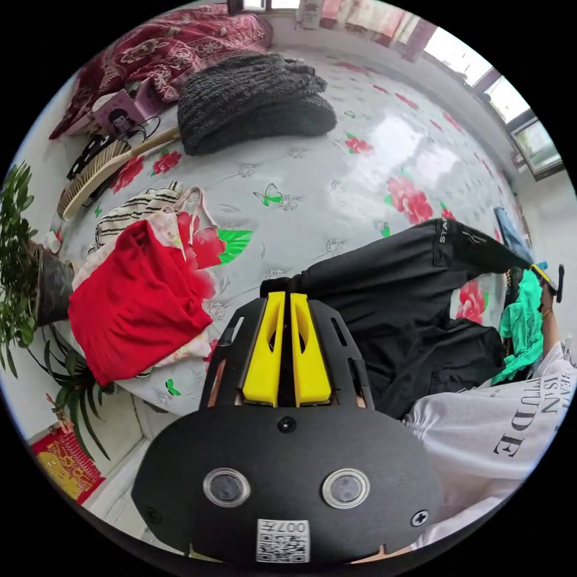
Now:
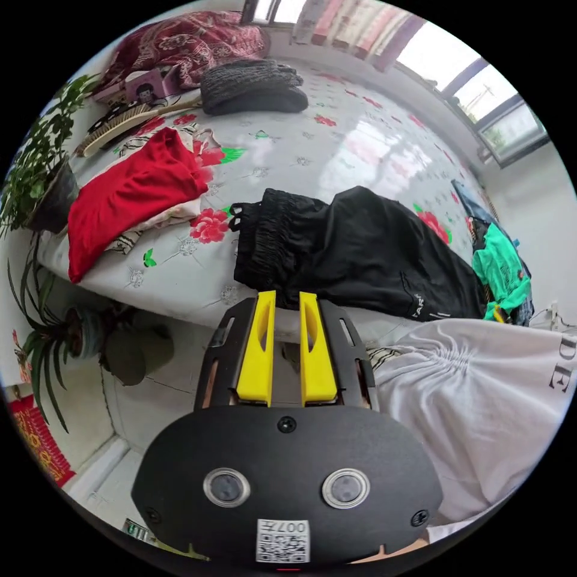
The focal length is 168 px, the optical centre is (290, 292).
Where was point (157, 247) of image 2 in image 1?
[177, 379]
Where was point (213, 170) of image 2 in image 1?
[213, 278]
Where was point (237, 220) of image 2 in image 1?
hidden
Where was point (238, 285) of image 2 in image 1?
hidden
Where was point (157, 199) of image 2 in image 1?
[156, 344]
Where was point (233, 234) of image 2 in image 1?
hidden
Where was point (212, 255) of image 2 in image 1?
hidden
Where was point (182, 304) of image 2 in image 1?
hidden
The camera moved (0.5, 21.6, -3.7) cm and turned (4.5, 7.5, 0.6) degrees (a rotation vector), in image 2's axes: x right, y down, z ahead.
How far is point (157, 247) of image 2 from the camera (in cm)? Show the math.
Same point in image 1: (177, 379)
Lens distortion: too large to triangulate
Estimated depth ≈ 20.4 cm
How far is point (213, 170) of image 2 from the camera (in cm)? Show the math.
Same point in image 1: (213, 278)
Lens distortion: too large to triangulate
Estimated depth ≈ 23.9 cm
